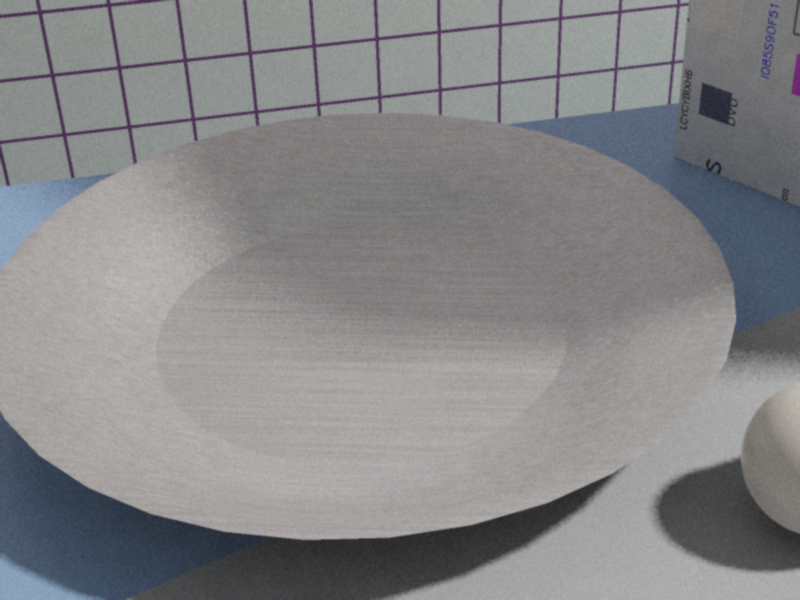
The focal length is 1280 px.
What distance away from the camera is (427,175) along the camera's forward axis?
412 millimetres

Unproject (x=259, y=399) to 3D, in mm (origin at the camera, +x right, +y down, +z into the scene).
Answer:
(-36, 26, 332)

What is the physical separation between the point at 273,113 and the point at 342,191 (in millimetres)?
269

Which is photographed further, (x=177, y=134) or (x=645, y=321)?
(x=177, y=134)

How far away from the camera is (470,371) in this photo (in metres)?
0.339

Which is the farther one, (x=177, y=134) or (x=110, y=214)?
(x=177, y=134)

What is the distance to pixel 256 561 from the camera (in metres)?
0.290

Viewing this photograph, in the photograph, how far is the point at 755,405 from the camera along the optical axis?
330mm

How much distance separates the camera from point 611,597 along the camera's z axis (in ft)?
0.910

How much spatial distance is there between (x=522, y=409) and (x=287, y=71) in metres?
0.372

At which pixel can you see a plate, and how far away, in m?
(360, 326), 0.357 m

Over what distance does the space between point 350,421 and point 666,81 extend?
0.440 meters

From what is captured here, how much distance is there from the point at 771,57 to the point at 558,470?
180 millimetres

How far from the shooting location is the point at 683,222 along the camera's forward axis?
1.196 feet

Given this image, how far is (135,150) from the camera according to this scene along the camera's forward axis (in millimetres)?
663

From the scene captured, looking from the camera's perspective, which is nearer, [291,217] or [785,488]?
[785,488]

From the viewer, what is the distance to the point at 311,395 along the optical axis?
33.3 centimetres

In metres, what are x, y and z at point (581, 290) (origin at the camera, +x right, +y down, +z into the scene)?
(0.051, -0.003, 0.364)
